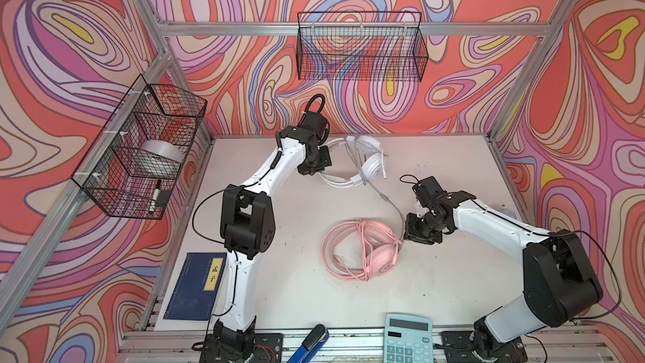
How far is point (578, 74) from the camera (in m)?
0.843
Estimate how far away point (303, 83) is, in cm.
110.9
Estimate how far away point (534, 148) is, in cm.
103.1
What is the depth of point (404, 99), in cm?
117.1
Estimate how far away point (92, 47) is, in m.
0.679
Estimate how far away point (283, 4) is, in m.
0.901
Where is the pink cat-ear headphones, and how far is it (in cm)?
(381, 247), 82.8 cm
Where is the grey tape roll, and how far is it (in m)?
(164, 159), 0.713 m
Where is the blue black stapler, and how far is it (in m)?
(320, 335), 0.722 m
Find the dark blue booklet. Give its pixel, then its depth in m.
(194, 291), 0.830 m
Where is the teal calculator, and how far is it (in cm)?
(408, 339), 74.2 cm
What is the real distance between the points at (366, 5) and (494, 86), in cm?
57.9
